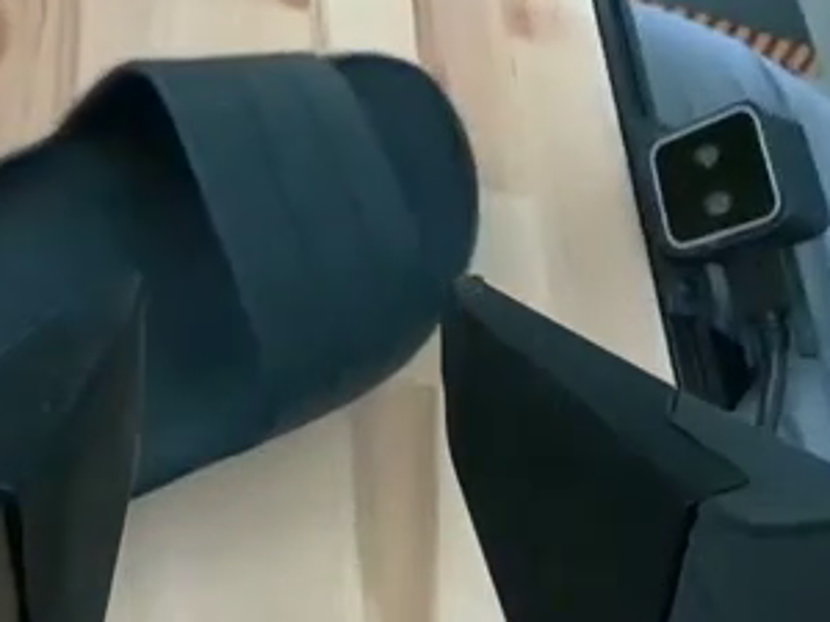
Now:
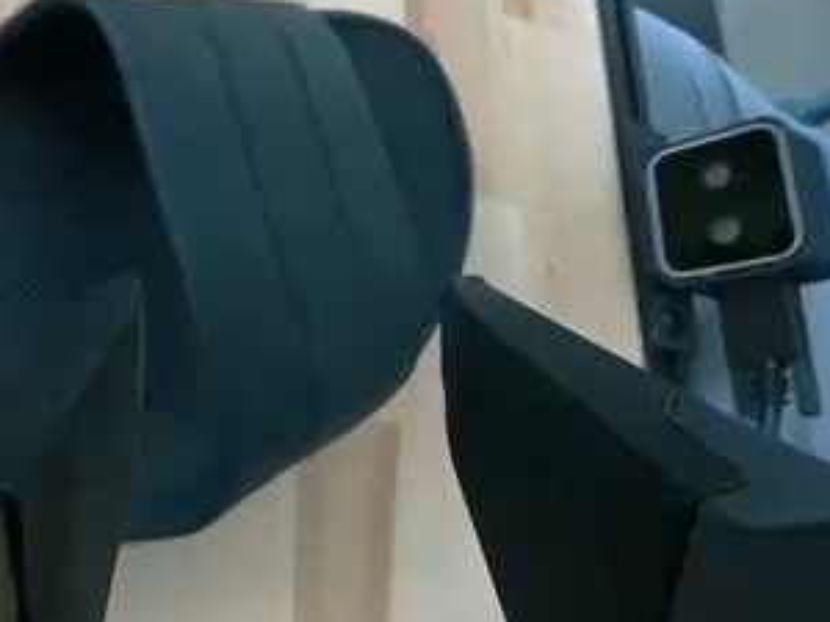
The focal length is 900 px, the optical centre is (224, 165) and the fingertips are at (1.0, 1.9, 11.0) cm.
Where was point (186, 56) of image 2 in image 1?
[223, 104]
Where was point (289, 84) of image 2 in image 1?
[304, 118]
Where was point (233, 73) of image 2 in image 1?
[260, 114]
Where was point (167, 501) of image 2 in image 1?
[219, 438]
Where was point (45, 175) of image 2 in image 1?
[128, 199]
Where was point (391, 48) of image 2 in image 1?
[395, 79]
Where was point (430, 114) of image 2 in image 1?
[435, 132]
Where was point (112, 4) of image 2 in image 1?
[163, 70]
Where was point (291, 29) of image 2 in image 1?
[304, 74]
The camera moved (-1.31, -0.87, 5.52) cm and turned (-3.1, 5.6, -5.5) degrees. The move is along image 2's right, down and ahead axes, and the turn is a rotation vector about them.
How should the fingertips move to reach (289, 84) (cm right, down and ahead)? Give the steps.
Same point in image 1: (304, 118)
Lens distortion: small
With the camera's turn undone = (304, 118) rotated by (3.1, -5.6, 5.5) degrees = (223, 73)
Disparity in x = 223 − 289 = -66 px
Pixels from centre = 223 − 224 = -1 px
Depth = (focal length × move right − pixels from centre × move ahead) / disparity = (900 × (-1.31) − (-1) × 5.52) / (-66) = (-1179 − (-5.52)) / (-66) = -1173.48 / (-66) = 17.8 cm
Right of the camera = (x − centre x) × depth / focal length = (289 − 224) × 17.8 / 900 = 1.3 cm
Down from the camera = (y − centre y) × depth / focal length = (84 − 165) × 17.8 / 900 = -1.6 cm
Offset = (right, down, depth) − fingertips = (1.3, -1.6, 17.8) − (1.0, 1.9, 11.0) = (0.3, -3.5, 6.8) cm
Would the fingertips close on that exact spot? no
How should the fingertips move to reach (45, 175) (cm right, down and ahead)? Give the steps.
Same point in image 1: (128, 199)
Lens distortion: small
With the camera's turn undone = (128, 199) rotated by (3.1, -5.6, 5.5) degrees = (37, 137)
Disparity in y = 137 − 175 = -38 px
Pixels from centre = 137 − 165 = -28 px
Depth = (focal length × move down − pixels from centre × move ahead) / disparity = (900 × (-0.87) − (-28) × 5.52) / (-38) = (-783 − (-154.56)) / (-38) = -628.44 / (-38) = 16.5 cm
Right of the camera = (x − centre x) × depth / focal length = (45 − 224) × 16.5 / 900 = -3.3 cm
Down from the camera = (y − centre y) × depth / focal length = (175 − 165) × 16.5 / 900 = 0.2 cm
Offset = (right, down, depth) − fingertips = (-3.3, 0.2, 16.5) − (1.0, 1.9, 11.0) = (-4.3, -1.7, 5.5) cm
Would the fingertips close on that exact spot? no
